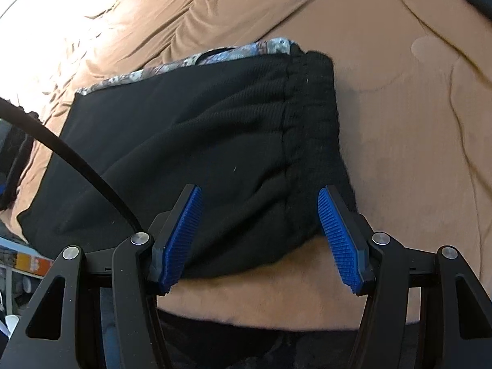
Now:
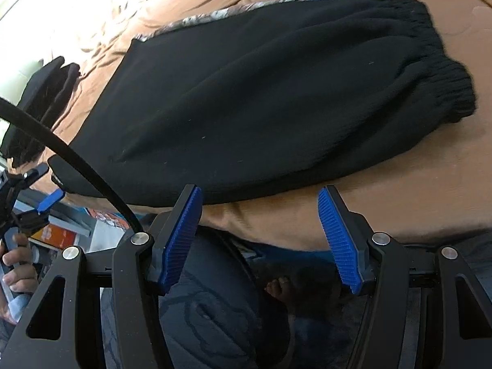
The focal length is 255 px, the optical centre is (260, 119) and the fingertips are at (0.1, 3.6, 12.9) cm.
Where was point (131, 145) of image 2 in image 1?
[69, 219]
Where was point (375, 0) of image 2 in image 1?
[274, 60]
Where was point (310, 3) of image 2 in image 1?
[207, 69]
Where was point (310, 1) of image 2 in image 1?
[208, 66]
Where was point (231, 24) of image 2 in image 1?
[144, 89]
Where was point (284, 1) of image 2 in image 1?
[185, 65]
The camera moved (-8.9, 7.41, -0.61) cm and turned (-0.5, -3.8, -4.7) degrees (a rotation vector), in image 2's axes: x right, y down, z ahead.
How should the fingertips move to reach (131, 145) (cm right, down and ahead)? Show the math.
Match in image 1: (69, 219)
Lens distortion: too large to triangulate
Estimated depth ≈ 24.6 cm
Right of the camera ≈ -13.7 cm
Down from the camera ≈ 2.8 cm
Offset = (right, down, depth) - fingertips = (-13.7, 2.8, 24.6) - (0.1, 3.6, 12.9) = (-13.8, -0.8, 11.7) cm
Is that point where the fingertips would close? no
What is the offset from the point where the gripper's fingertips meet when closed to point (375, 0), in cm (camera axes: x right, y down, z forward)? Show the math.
Match in image 1: (274, 60)
Lens distortion: too large to triangulate
Estimated depth ≈ 22.1 cm
Right of the camera ≈ 11.8 cm
Down from the camera ≈ -12.2 cm
Offset = (right, down, depth) - fingertips = (11.8, -12.2, 22.1) - (0.1, 3.6, 12.9) = (11.7, -15.8, 9.2) cm
Is that point where the fingertips would close? no
